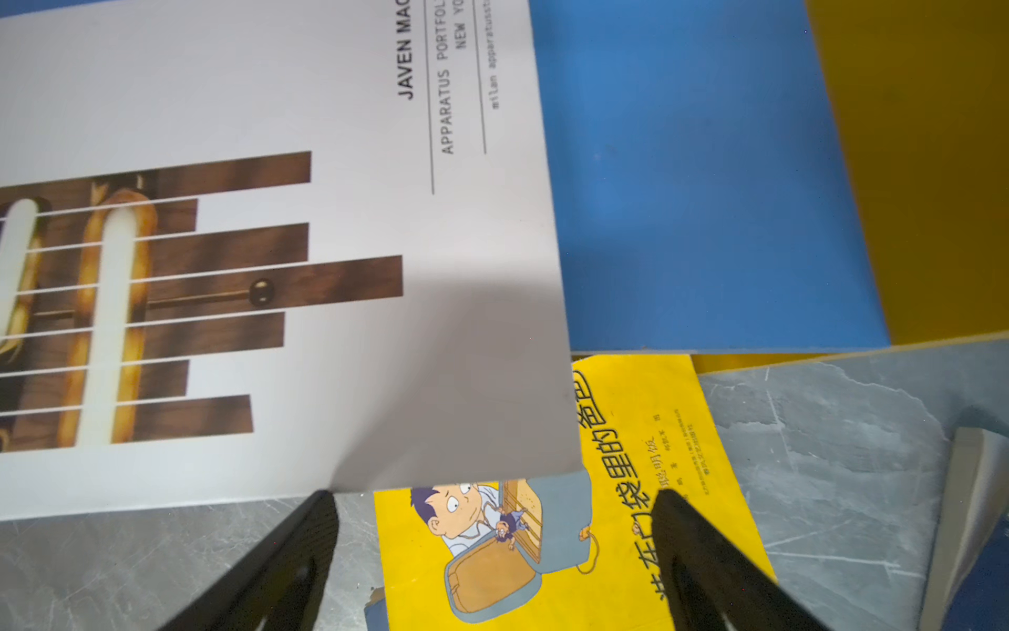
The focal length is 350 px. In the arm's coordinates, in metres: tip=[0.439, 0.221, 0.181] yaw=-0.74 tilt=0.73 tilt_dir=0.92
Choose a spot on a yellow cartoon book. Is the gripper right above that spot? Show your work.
Yellow cartoon book: pixel (628, 492)
Where the gripper would land: (488, 508)
Gap right in the picture ≈ 0.072 m
Gap up in the picture ≈ -0.022 m (as if seen from straight overhead; perspective puts the point's pixel above the landing spot)
Picture right, in the arm's axes = (cos(yaw), sin(yaw)) = (cos(-0.74), sin(-0.74)) = (0.738, -0.674)
Picture up, in the arm's axes = (-sin(yaw), cos(yaw)) = (0.674, 0.738)
Move = gap right × picture right + gap up × picture up = 0.072 × (0.738, -0.674) + (-0.022) × (0.674, 0.738) = (0.038, -0.065) m
Target = tip + move = (0.439, 0.221) + (0.038, -0.065) = (0.477, 0.156) m
Distance to move = √(0.038² + (-0.065)²) = 0.075 m
Lined up (within 0.02 m)? 0.075 ≥ 0.02, so no
